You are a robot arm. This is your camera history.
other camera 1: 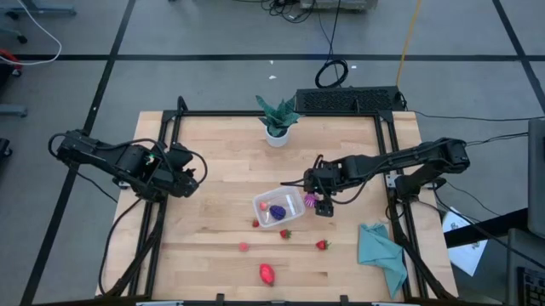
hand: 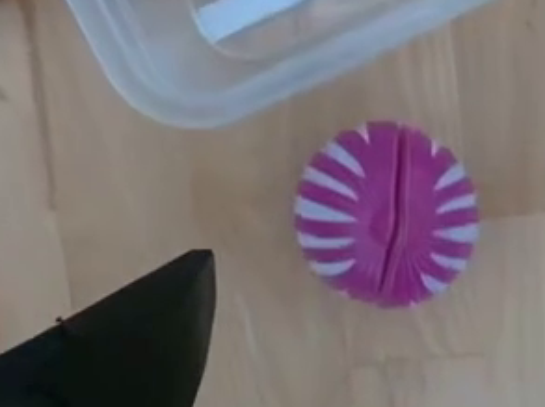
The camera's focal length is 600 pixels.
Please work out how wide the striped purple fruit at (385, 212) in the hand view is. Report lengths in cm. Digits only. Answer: 5.3
